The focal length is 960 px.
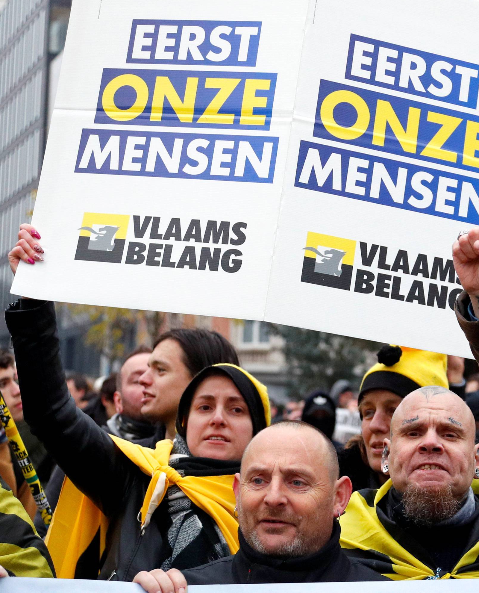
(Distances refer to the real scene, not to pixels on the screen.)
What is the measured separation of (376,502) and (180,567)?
652mm

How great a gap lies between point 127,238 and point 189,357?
2.64 ft

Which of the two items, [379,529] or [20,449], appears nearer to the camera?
[379,529]

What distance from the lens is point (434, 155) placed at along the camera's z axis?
3.24m

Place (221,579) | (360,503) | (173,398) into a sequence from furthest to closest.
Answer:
(173,398), (360,503), (221,579)

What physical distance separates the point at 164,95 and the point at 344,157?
2.12 feet

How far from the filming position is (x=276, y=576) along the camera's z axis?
2550 millimetres

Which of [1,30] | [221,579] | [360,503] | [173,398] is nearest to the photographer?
[221,579]

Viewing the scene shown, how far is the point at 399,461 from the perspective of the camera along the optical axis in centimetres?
292

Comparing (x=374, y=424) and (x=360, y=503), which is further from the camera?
(x=374, y=424)

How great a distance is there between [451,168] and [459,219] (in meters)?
0.17

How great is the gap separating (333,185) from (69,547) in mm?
1450

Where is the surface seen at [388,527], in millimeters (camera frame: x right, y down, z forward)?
(450, 696, 2913)

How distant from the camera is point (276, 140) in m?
3.13

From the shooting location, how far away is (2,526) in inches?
109

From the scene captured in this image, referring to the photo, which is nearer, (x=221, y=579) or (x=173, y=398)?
(x=221, y=579)

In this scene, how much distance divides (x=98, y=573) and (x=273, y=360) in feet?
99.9

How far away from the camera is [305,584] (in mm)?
2498

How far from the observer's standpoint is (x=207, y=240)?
9.96 ft

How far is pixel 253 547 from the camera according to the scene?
257cm

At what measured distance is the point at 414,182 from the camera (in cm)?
318

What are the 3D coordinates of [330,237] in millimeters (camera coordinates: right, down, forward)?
(287, -187, 3058)

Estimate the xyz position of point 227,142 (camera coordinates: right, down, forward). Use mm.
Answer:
(-38, -505, 3153)
